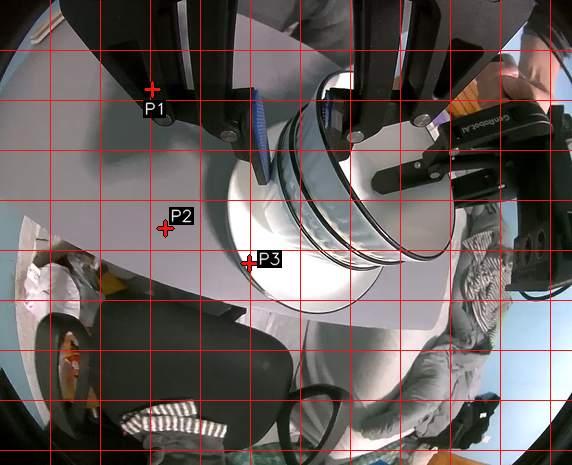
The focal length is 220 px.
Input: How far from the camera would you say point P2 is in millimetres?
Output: 166 mm.
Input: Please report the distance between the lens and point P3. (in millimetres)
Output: 144 mm.
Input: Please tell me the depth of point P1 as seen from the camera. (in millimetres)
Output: 48 mm.
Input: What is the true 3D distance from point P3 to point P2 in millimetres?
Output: 87 mm.
